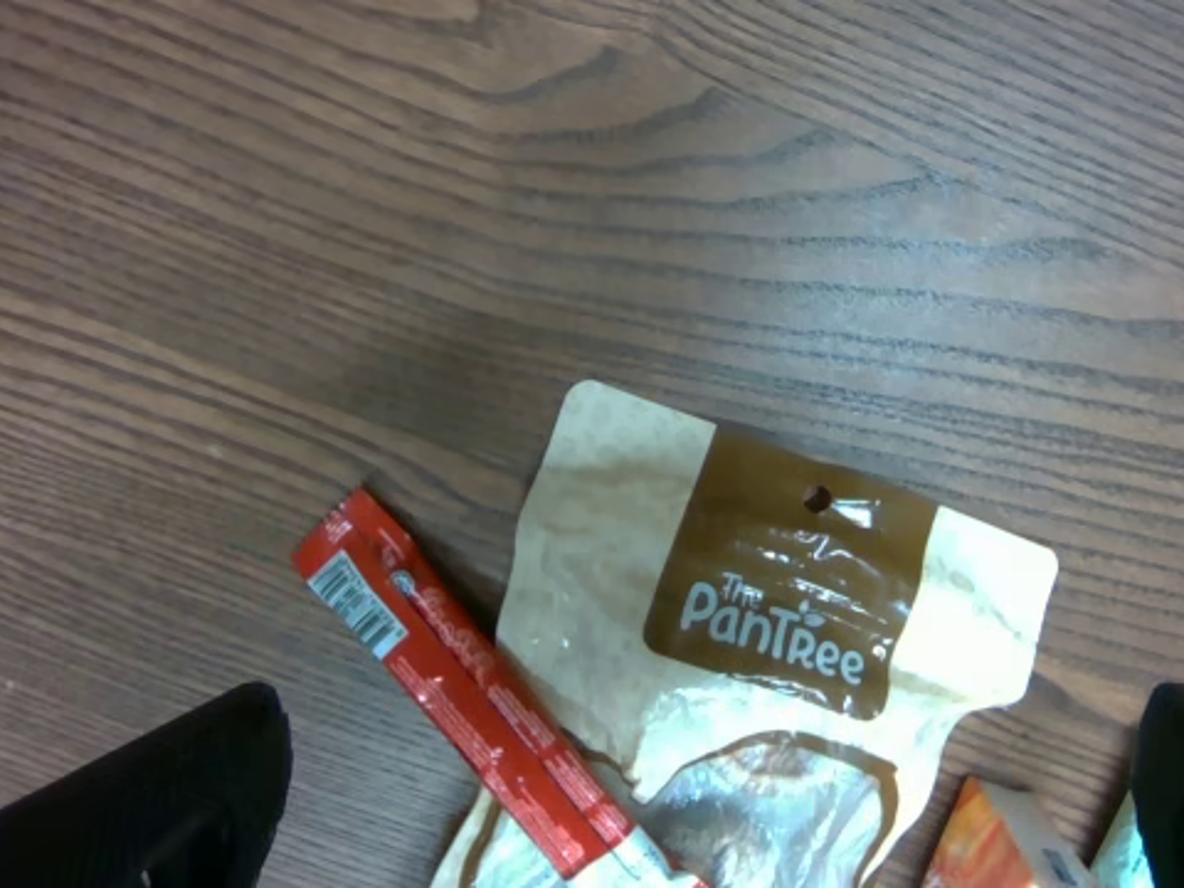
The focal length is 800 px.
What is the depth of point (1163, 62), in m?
0.220
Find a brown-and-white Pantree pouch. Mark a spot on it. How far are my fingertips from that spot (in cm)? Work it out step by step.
Where the fingertips would meet: at (690, 730), depth ≈ 9.5 cm
Brown-and-white Pantree pouch: at (763, 620), depth ≈ 22.0 cm
Ahead = object depth - fingertip depth = 22.0 - 9.5 = 12.5 cm
Right of the fingertips ≈ 1.9 cm
Down from the fingertips ≈ 1.4 cm
Total distance = √(ahead² + right² + down²) = √(12.5² + 1.9² + 1.4²) = 12.7 cm
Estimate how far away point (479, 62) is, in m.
0.217
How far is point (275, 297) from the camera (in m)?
0.227
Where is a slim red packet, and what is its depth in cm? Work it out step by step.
Pixel: (363, 568)
Edges: (449, 739), (518, 679)
Size in the image = √((518 - 449)² + (739 - 679)²) = 91 px
Actual size ≈ 2.7 cm
Distance = focal length · actual size / size in the image = 800 · 2.7 / 91 = 23.7 cm
